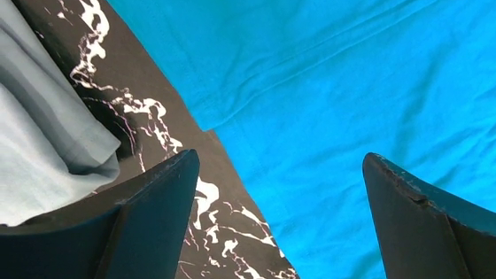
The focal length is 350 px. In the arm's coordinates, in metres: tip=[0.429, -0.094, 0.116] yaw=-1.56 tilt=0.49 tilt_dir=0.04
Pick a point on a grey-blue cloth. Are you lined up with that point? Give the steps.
Grey-blue cloth: pixel (35, 139)
Where the gripper would land: (283, 90)
Gap right in the picture ~ -0.158 m
Gap up in the picture ~ -0.023 m
Picture right, in the arm's axes = (cos(yaw), sin(yaw)) = (cos(-1.56), sin(-1.56)) = (0.011, -1.000)
Picture up, in the arm's axes = (-sin(yaw), cos(yaw)) = (1.000, 0.011)
Move = gap right * picture right + gap up * picture up = -0.158 * (0.011, -1.000) + (-0.023) * (1.000, 0.011) = (-0.025, 0.158) m
Target = tip + move = (0.429, -0.094) + (-0.025, 0.158) = (0.404, 0.064) m
Distance to move = sqrt((-0.025)**2 + 0.158**2) = 0.160 m
Lined up (within 0.02 m)? 0.160 >= 0.02, so no
